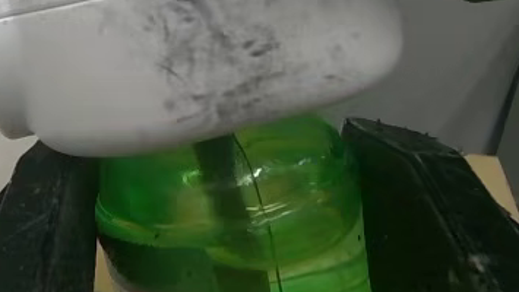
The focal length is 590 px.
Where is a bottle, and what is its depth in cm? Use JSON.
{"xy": [230, 234], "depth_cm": 8.1}
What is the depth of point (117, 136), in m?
0.07
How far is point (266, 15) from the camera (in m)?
0.06
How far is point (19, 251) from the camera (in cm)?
6.5
